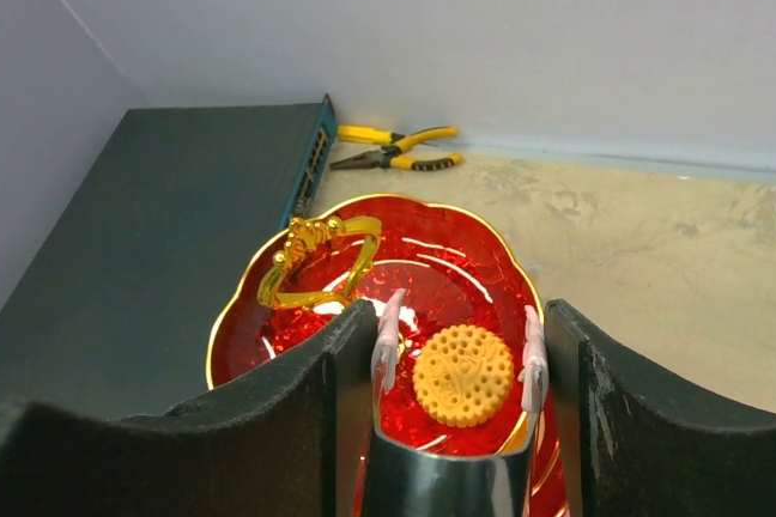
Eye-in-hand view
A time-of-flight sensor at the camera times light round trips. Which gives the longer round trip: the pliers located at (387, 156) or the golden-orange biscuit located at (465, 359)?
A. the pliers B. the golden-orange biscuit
A
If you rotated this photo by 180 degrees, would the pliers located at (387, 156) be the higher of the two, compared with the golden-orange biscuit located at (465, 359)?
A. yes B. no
B
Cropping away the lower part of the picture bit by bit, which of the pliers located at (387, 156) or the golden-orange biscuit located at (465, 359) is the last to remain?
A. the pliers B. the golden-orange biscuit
A
